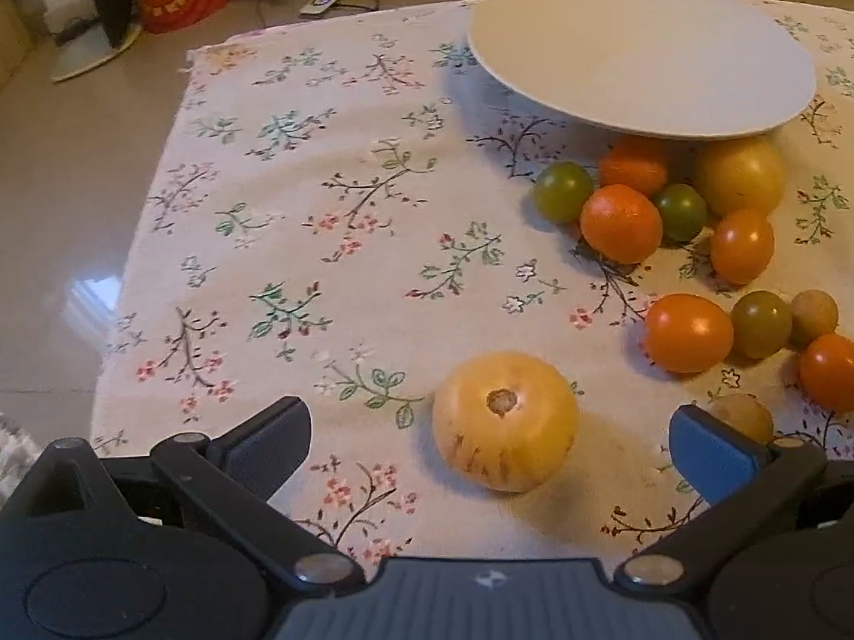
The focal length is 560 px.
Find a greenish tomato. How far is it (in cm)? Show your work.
Position in the image: (563, 185)
Edge pixels: (545, 219), (576, 164)
Size in the image = √((576 - 545)² + (219 - 164)²) = 63 px
True size ≈ 3.0 cm
Distance from the camera = focal length · true size / size in the image = 560 · 3.0 / 63 = 26.7 cm
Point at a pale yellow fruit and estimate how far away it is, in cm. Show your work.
Position in the image: (505, 412)
Edge pixels: (443, 384), (567, 452)
Size in the image = √((567 - 443)² + (452 - 384)²) = 141 px
True size ≈ 4.8 cm
Distance from the camera = focal length · true size / size in the image = 560 · 4.8 / 141 = 19.1 cm
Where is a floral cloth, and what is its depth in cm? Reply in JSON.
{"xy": [338, 236], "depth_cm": 26.5}
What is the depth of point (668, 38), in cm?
34.5
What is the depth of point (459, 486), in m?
0.198
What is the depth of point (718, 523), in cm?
6.9
